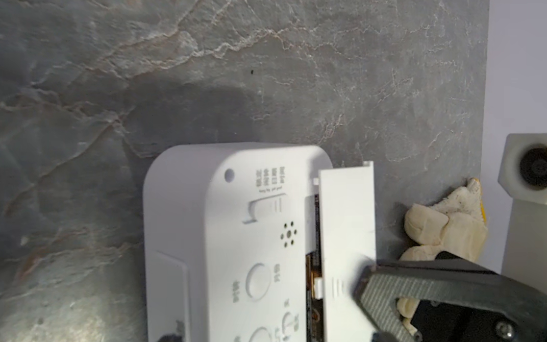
Query: Camera distance of the thin white battery cover at (347, 228) (meters)?
Result: 0.135
Query: Would you say the spot at (45, 153) is behind the spot at (135, 150), depth-wise, from the camera's view? (Y/N)
Result: N
Query: What's the length of the vector from the thin white battery cover at (347, 228) to the spot at (45, 153) (meters)?
Result: 0.110
Query: Checking: how far is the spot at (52, 334) from my camera right now (meters)?
Result: 0.119
Query: What distance separates the spot at (226, 248) from the camera (meters)?
Result: 0.112
